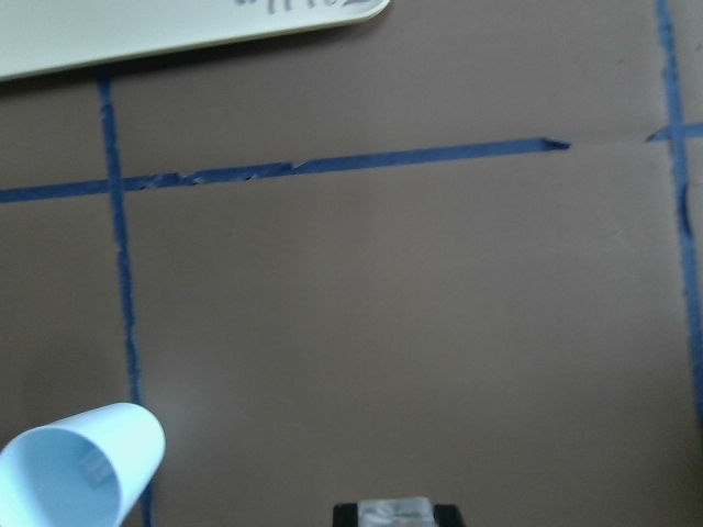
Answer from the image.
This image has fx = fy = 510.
(1) Give an estimate of the distance between the spot at column 680, row 447 and the spot at column 286, row 289. [metres] Tell me briefly.
Solution: 0.296 metres
(2) What's the spatial distance between the spot at column 434, row 219 and the spot at column 549, row 215, in metres? Tell me briefly.
Solution: Around 0.080 metres, point to point.
(3) What distance is the spot at column 434, row 219 from the camera at, in metres? Answer in a sentence.
Solution: The camera is 0.355 metres from the spot at column 434, row 219.
(4) How far away from the viewer does the spot at column 680, row 447 sit, in metres? Answer in a sentence.
Solution: I'd say 0.352 metres.
(5) Need depth of the spot at column 512, row 316 from the camera. [metres] Tell me briefly.
Solution: Estimated at 0.354 metres.
(6) In three-dimensional space, how far apart are the spot at column 54, row 335 and the spot at column 299, row 449, in metres? Tell me briefly.
Solution: Around 0.195 metres.
(7) What's the depth of the spot at column 549, row 215 in this frame, in metres? Tell me briefly.
Solution: Around 0.353 metres.
